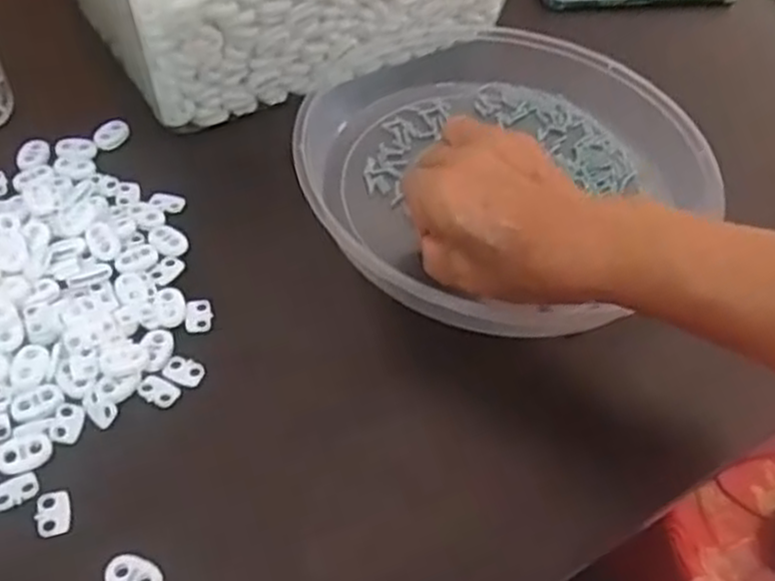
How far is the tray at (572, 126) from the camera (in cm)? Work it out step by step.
Endpoints: (299, 180), (723, 180)
Physical span ≈ 24.6 cm
Span in pixels = 723 - 299 = 424 px
Focal length ≈ 780 px
Depth = focal length · physical span / span in pixels = 780 · 24.6 / 424 = 45.3 cm
